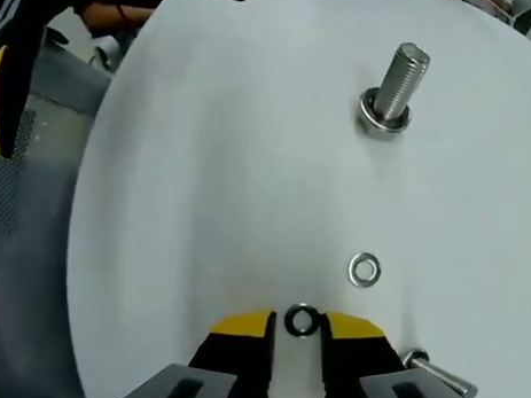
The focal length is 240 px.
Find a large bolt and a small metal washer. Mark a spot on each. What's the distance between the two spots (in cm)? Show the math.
Large bolt: pixel (384, 114), depth ≈ 13.4 cm
Small metal washer: pixel (364, 257), depth ≈ 13.1 cm
Gap across the image ≈ 8.7 cm
Depth gap = 13.4 − 13.1 = 0.3 cm
Straight-line distance = √(gap across the image² + depth gap²) = √(8.7² + 0.3²) = 8.7 cm
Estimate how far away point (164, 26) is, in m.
0.202
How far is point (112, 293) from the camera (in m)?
0.124
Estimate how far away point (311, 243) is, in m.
0.133
